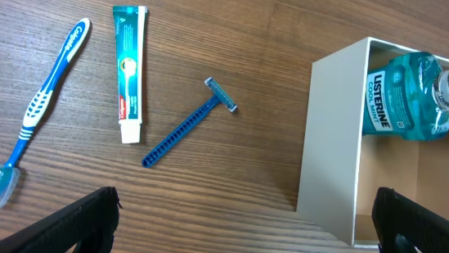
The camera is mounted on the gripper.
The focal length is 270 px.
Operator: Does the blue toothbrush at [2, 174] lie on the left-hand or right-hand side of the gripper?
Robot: Left!
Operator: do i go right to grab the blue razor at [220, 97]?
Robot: no
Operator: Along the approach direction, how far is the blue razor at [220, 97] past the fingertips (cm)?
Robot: Roughly 19.1 cm.
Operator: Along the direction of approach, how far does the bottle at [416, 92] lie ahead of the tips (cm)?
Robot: Roughly 12.8 cm ahead of the tips.
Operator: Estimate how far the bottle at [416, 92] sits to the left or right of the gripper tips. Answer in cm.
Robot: Close to 13.9 cm to the right.
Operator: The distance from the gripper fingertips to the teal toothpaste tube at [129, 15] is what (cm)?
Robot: Roughly 25.2 cm.
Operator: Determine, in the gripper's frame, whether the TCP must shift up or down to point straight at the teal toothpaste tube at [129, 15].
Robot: Shift up.
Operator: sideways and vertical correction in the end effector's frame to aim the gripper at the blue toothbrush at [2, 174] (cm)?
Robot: It's 21.1 cm to the left and 8.1 cm down in the gripper's frame.
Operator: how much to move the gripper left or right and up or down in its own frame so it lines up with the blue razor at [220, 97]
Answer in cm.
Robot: The alignment correction needed for the blue razor at [220, 97] in the gripper's frame is 2.9 cm to the left and 4.6 cm down.
